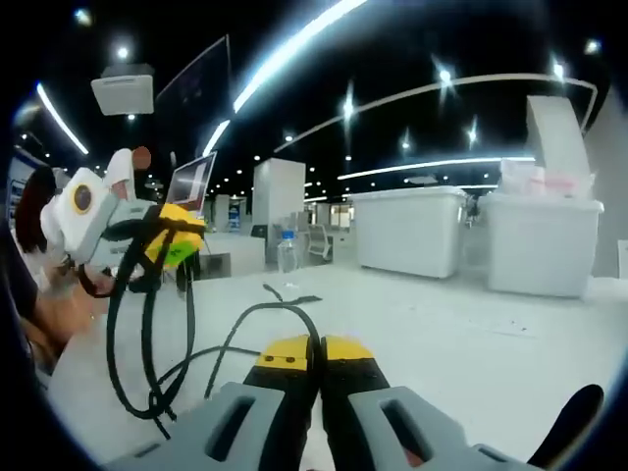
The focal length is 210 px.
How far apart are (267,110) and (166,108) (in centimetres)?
291.0

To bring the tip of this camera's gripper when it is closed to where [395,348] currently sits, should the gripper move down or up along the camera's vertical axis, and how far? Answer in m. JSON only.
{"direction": "down", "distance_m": 0.095}

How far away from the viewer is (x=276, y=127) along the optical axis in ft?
11.817

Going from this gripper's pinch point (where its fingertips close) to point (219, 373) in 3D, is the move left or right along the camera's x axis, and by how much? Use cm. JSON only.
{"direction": "left", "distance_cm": 12.6}

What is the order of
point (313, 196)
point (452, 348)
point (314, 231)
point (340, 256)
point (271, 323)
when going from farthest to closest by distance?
point (313, 196)
point (314, 231)
point (340, 256)
point (271, 323)
point (452, 348)

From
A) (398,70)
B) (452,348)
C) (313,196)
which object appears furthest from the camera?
(313,196)

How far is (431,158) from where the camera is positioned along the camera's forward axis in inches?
159.39

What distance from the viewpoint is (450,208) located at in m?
0.512

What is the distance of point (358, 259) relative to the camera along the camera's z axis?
2.604 feet

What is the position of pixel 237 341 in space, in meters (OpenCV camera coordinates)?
(-0.119, 0.148, 0.245)

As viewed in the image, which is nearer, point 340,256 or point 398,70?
point 398,70

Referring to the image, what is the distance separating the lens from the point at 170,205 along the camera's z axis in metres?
0.142

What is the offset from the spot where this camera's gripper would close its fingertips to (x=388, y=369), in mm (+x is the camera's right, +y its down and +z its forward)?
(63, 98, 67)

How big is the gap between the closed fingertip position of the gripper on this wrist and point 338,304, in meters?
0.296

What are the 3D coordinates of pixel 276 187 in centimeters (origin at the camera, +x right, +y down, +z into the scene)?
(-112.7, -115.5, 478.5)

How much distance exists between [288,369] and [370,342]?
0.752 feet

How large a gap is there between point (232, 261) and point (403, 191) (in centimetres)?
179.0

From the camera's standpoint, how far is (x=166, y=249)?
0.392ft

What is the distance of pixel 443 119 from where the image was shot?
2690mm

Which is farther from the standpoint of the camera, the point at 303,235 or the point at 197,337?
the point at 303,235

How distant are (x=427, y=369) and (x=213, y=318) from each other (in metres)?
0.335

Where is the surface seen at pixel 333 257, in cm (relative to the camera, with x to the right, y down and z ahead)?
(15.4, 33.8, 328.9)

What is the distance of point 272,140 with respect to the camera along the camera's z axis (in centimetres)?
412.6

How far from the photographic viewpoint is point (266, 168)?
4742mm

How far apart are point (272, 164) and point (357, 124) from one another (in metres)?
2.269

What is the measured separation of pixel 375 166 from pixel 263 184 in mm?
2774

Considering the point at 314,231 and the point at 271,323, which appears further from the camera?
the point at 314,231
